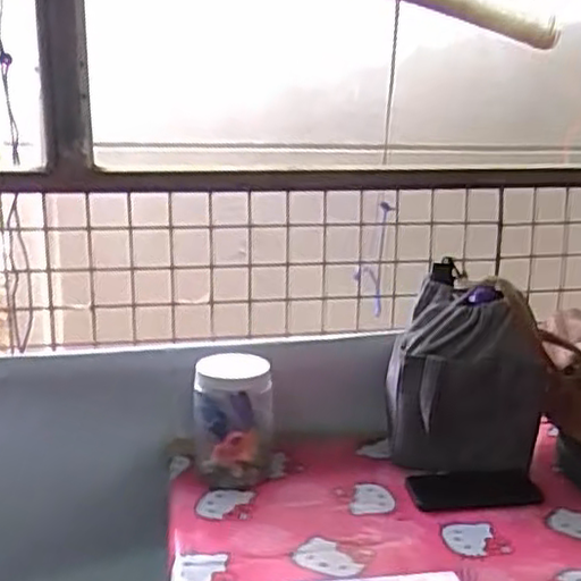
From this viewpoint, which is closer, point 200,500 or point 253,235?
point 200,500

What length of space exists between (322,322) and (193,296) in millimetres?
197

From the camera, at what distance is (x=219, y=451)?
3.329 feet

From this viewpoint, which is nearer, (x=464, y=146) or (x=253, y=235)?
(x=253, y=235)

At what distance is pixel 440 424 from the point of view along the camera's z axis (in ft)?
3.47

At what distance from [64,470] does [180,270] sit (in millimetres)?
319

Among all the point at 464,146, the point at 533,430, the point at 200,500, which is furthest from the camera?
the point at 464,146

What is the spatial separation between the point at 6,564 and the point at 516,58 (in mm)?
1981

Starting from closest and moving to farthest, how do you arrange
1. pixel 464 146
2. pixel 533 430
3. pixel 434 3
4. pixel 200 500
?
pixel 200 500 → pixel 533 430 → pixel 434 3 → pixel 464 146

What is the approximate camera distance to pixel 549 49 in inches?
91.32

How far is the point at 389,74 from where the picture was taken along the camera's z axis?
2.19m

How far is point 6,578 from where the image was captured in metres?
1.06

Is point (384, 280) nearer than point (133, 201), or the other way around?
point (133, 201)

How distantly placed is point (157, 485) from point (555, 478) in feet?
1.82

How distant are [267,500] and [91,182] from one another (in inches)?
18.49

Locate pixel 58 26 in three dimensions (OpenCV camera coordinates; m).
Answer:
(-0.282, -0.321, 0.972)

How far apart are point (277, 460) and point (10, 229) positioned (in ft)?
1.55

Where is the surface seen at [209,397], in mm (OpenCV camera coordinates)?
(-108, 143, 1044)

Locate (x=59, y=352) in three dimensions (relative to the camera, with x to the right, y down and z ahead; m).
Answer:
(-0.315, 0.085, 1.081)

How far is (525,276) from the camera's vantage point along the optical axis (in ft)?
3.99

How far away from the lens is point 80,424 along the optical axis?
3.567 feet

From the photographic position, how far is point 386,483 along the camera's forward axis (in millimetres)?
1027

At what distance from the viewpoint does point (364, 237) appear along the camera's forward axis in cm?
114.2
